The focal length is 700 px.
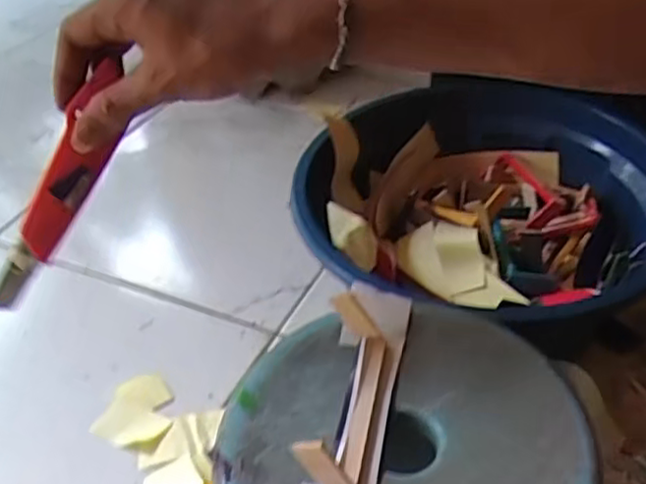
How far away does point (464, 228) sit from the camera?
26.95 inches

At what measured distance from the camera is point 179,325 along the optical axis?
0.71 m

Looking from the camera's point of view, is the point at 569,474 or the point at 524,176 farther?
the point at 524,176

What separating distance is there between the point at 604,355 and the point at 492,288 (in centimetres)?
11.9

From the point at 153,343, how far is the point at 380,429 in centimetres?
33.2

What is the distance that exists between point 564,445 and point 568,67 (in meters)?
0.22

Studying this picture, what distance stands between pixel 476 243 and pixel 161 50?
393 millimetres

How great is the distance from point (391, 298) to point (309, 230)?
0.13 m

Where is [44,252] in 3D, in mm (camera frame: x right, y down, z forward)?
(-174, 7, 449)

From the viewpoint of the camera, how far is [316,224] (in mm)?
608

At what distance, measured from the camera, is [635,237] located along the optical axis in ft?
2.34

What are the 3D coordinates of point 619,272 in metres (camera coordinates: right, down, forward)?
(0.289, 0.030, 0.669)

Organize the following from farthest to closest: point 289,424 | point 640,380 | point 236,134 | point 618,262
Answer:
1. point 236,134
2. point 618,262
3. point 640,380
4. point 289,424

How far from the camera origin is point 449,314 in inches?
19.51

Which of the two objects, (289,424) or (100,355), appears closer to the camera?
(289,424)

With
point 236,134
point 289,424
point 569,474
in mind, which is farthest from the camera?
point 236,134

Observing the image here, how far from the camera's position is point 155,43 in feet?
1.20

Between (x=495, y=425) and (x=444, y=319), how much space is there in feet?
0.30

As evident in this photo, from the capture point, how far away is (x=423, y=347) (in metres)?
0.47

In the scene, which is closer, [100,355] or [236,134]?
[100,355]

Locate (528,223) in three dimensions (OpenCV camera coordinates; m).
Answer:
(0.215, -0.020, 0.723)

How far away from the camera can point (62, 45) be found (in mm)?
391

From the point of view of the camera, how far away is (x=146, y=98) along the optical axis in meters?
0.38
